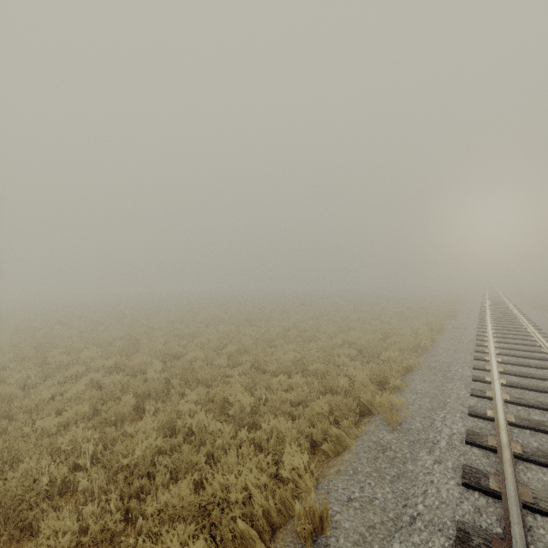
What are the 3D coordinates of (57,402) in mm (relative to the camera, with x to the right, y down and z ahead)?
(-5625, 3331, 7129)

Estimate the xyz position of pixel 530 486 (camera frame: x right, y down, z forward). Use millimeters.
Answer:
(3137, 2603, 3352)

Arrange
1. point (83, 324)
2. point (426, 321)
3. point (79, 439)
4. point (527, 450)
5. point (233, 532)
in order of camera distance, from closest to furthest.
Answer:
point (233, 532) → point (527, 450) → point (79, 439) → point (426, 321) → point (83, 324)

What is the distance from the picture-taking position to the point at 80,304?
3338cm

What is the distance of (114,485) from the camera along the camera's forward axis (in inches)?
160

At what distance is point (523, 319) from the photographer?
14.9m

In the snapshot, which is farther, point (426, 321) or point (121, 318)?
point (121, 318)

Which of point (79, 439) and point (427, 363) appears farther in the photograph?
point (427, 363)

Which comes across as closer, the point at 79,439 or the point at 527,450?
the point at 527,450

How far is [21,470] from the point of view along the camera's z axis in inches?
162

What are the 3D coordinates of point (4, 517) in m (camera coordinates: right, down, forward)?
(-3.52, 3.19, 3.59)

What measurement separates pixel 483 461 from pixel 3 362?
46.5 ft

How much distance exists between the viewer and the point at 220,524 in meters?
3.45

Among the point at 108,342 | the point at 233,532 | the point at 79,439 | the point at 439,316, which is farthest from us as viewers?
the point at 439,316

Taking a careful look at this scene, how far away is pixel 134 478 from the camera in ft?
14.4

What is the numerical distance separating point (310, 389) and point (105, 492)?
4.89 m

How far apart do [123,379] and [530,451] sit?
8.96 metres

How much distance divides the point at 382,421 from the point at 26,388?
31.9 feet

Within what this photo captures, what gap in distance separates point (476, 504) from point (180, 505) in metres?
3.47

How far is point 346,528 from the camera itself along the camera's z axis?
3047mm

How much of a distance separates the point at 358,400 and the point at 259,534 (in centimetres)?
379

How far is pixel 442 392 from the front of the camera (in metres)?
6.57
